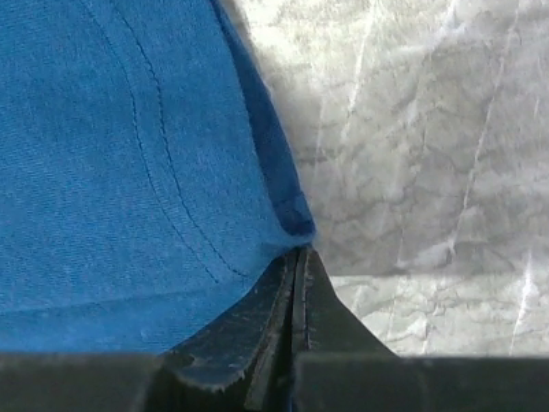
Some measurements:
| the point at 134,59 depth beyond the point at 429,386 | 96 mm |
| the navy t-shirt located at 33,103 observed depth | 139 mm |
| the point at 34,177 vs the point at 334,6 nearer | the point at 334,6 |
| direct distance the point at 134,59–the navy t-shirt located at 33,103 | 31 mm |
